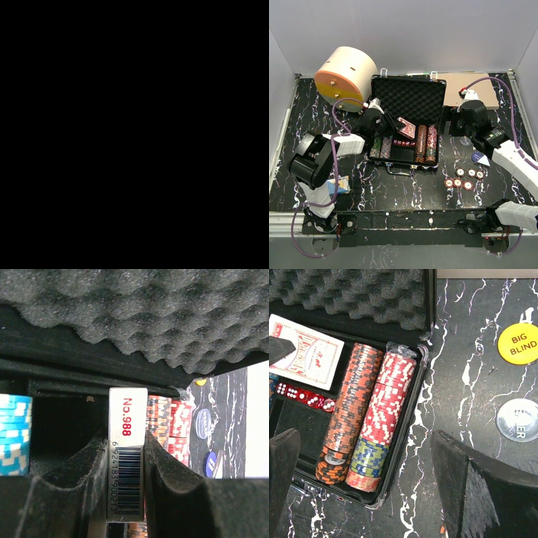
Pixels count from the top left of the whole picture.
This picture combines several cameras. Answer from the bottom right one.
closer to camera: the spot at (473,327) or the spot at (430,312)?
spot at (430,312)
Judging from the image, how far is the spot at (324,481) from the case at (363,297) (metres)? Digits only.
0.222
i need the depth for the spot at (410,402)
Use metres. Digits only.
0.287
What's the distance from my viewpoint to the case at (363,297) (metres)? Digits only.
0.268
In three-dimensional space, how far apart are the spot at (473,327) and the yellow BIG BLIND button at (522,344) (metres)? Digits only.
0.059
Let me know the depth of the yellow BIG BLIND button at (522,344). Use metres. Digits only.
0.298
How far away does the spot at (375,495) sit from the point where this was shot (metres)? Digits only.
0.289
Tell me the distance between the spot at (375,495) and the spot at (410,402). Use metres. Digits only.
0.120
